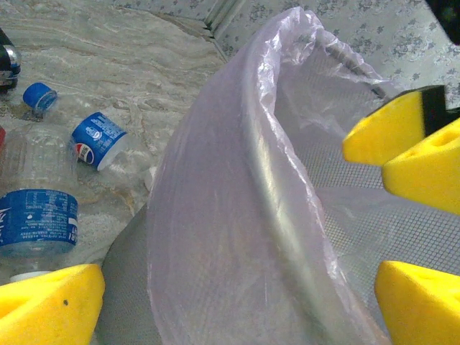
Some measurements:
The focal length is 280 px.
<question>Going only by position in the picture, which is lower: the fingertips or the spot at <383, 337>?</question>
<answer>In the picture, the spot at <383, 337> appears lower than the fingertips.</answer>
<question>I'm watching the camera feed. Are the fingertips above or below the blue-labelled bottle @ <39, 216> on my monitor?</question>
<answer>The fingertips appear below the blue-labelled bottle @ <39, 216> in the photo.</answer>
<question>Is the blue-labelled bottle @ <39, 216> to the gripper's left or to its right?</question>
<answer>Left for the blue-labelled bottle @ <39, 216>.</answer>
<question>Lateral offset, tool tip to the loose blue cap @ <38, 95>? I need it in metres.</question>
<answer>Close to 0.222 metres left.</answer>
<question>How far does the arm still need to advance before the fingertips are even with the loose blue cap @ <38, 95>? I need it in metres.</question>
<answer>That'd be 0.246 metres.</answer>
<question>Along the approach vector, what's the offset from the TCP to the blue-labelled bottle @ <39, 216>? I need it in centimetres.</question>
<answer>12.2 centimetres or so.</answer>
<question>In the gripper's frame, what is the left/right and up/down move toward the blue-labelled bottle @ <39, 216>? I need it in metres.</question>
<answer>It's 0.163 metres left and 0.061 metres down.</answer>
